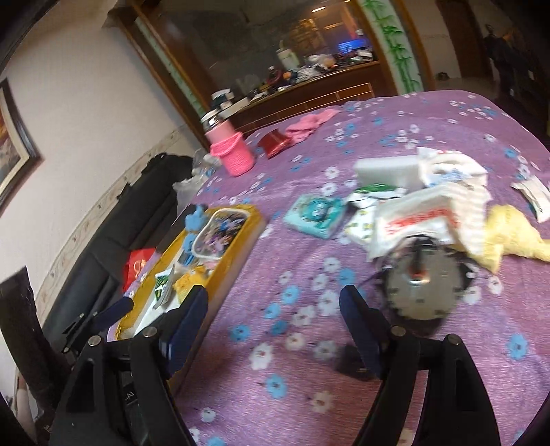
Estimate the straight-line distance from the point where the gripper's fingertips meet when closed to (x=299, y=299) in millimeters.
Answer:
94

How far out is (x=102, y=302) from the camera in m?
0.831

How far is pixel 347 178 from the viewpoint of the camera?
0.311 meters

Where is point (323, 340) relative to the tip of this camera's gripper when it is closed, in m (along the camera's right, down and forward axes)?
(0.043, 0.062, 0.038)

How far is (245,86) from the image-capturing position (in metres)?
1.277

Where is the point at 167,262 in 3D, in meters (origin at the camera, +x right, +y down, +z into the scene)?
(-0.208, 0.061, 0.371)

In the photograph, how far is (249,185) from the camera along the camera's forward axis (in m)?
0.475

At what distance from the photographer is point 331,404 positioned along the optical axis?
0.399 feet

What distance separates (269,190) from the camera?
386 mm

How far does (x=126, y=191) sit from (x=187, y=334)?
1.501m

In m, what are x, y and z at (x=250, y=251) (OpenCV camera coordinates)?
(-0.033, 0.029, 0.292)

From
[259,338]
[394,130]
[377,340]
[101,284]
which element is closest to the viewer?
[377,340]

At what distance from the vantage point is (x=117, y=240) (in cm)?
99.6

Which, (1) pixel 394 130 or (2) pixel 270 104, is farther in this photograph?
(2) pixel 270 104

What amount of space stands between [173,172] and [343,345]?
4.960 ft

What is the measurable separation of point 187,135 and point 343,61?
145.2cm

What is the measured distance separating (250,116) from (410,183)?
1.328 metres

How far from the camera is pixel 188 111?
1437 millimetres

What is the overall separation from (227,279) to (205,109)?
1.525 m

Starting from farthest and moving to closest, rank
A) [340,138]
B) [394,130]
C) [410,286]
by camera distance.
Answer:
1. [340,138]
2. [394,130]
3. [410,286]

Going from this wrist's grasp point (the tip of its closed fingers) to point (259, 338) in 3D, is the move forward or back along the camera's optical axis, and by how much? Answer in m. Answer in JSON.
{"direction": "forward", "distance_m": 0.068}

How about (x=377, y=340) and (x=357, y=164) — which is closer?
(x=377, y=340)

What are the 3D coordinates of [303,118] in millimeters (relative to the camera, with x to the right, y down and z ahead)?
(81, -308, 519)

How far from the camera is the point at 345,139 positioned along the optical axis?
41.6 cm

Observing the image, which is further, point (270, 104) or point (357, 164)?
point (270, 104)

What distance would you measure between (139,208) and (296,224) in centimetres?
124.5

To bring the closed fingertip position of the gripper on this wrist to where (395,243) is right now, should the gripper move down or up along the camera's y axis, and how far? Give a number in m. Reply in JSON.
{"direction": "up", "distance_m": 0.025}
